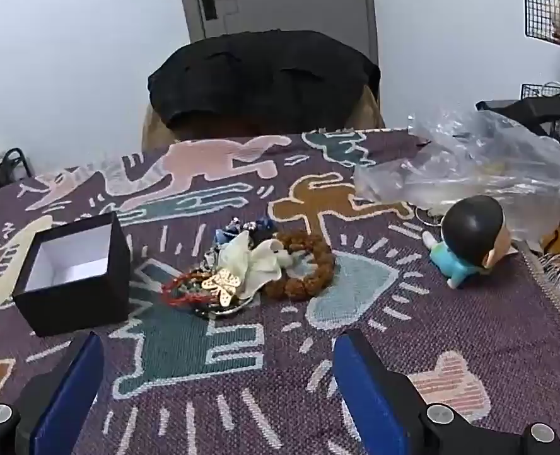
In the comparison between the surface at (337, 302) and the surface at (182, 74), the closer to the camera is the surface at (337, 302).
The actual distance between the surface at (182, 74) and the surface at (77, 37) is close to 1177 mm.
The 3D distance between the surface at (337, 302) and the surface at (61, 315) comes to 264 mm.
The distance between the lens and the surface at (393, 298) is 352 mm.
